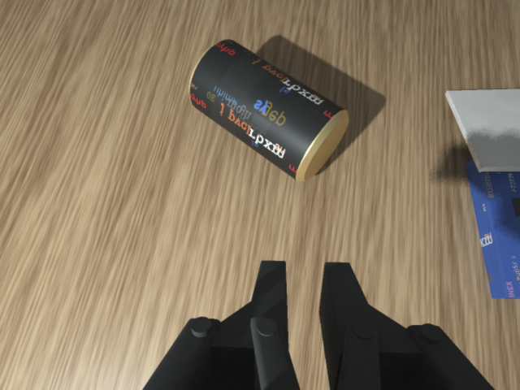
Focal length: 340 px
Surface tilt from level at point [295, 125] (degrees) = 22
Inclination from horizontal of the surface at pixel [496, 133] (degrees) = 17
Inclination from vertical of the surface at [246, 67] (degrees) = 82
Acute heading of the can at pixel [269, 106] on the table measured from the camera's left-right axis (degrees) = 40
